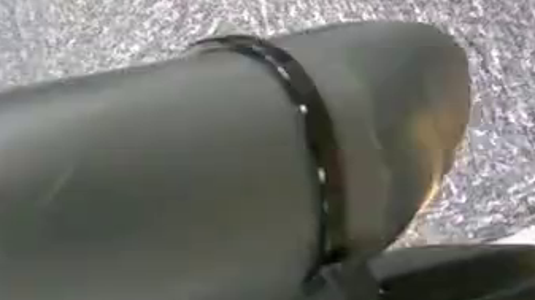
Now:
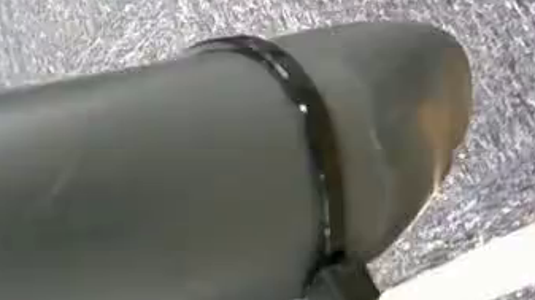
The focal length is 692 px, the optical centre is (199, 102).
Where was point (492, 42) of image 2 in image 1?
out of view
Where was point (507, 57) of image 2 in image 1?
out of view
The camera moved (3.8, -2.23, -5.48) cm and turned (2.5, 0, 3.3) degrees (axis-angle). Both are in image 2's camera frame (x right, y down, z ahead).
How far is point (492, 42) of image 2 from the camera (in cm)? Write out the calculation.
Match in image 1: out of view, so can't triangulate
Estimated depth ≈ 62.3 cm
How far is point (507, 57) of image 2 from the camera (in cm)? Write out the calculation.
Match in image 1: out of view, so can't triangulate
Estimated depth ≈ 61.2 cm
